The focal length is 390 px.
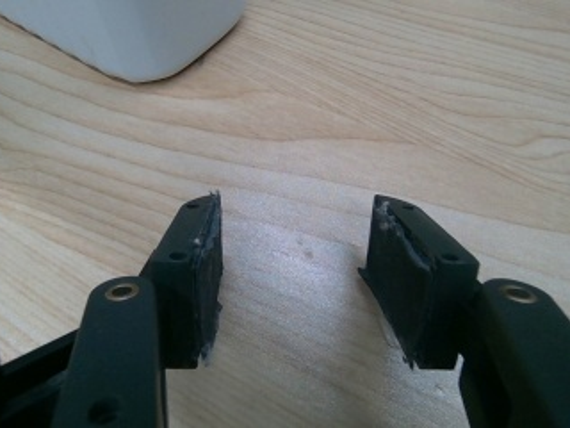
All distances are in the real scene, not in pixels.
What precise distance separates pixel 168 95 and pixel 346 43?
0.248 ft

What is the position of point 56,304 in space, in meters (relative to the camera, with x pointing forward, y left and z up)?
(0.102, 0.062, -0.025)

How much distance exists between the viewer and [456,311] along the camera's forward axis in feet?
0.235

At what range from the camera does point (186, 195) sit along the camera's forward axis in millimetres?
121

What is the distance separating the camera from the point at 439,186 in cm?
12.7

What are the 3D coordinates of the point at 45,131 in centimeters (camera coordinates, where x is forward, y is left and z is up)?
(13.1, 8.4, 2.9)

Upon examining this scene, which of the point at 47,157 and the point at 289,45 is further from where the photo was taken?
the point at 289,45

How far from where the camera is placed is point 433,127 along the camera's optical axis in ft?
0.457

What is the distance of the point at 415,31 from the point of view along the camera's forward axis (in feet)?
0.545

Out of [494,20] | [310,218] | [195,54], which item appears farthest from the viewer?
[494,20]

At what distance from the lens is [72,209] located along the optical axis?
116mm

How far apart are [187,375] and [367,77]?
4.79 inches

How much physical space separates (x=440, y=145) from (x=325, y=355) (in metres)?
0.082

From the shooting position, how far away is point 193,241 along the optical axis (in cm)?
7.4

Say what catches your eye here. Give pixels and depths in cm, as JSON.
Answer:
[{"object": "holder", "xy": [129, 34], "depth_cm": 12.1}]

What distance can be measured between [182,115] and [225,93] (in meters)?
0.018

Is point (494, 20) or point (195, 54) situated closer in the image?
point (195, 54)

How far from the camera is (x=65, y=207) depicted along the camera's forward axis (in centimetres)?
11.6
